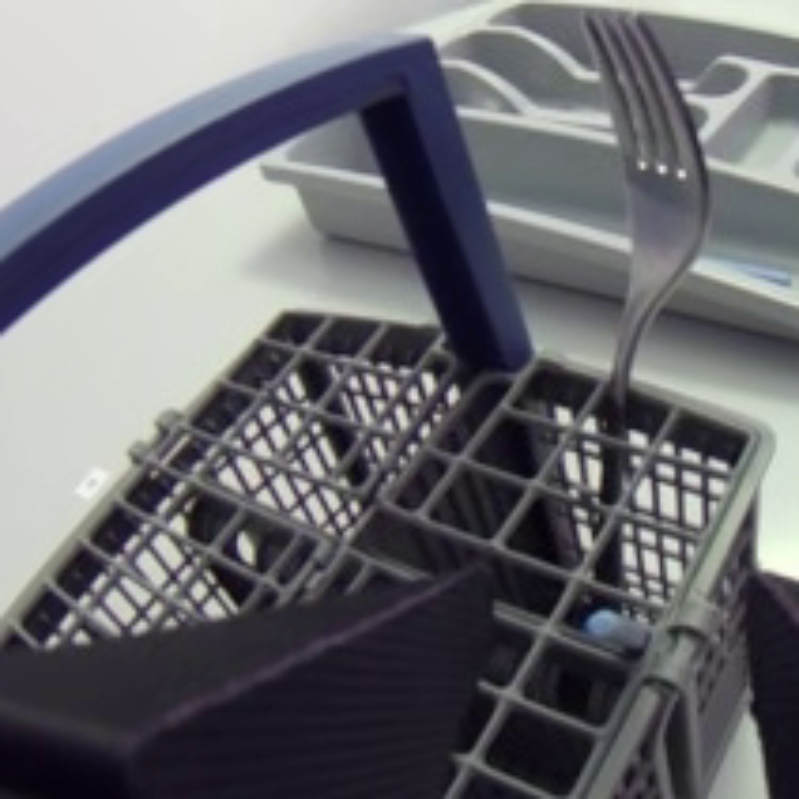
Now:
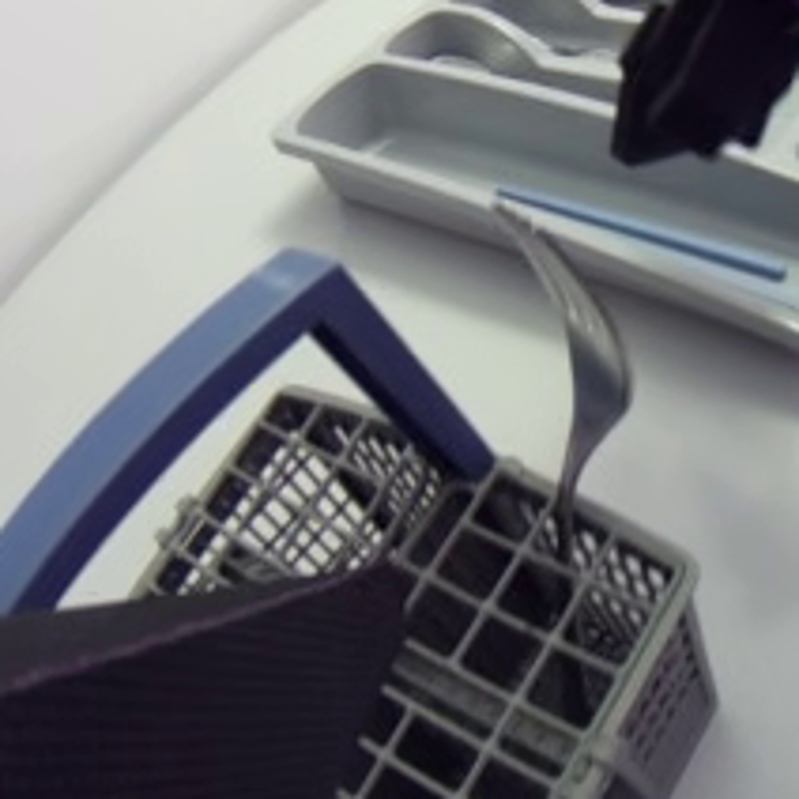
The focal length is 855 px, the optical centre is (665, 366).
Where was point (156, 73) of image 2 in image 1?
[127, 123]
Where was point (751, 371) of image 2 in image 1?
[767, 367]
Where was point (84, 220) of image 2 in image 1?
hidden
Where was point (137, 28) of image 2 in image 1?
[114, 72]
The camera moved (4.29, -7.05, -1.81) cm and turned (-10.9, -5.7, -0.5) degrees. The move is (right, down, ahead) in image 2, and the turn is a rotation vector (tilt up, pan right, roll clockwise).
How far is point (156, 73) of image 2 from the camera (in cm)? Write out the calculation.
In image 1: (127, 123)
Lens distortion: too large to triangulate
Depth by eye ≈ 59.6 cm
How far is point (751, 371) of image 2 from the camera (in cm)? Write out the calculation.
In image 1: (767, 367)
Lens distortion: small
With the camera's turn undone = (767, 367) rotated by (10.9, 5.7, 0.5) degrees = (858, 202)
Disparity in y = 202 - 371 = -169 px
Pixels from centre = 202 - 366 = -164 px
Depth = (focal length · move down - pixels from centre · move ahead) / disparity = (855 · (-7.05) - (-164) · (-1.81)) / (-169) = (-6027.75 - 296.84) / (-169) = -6324.59 / (-169) = 37.4 cm
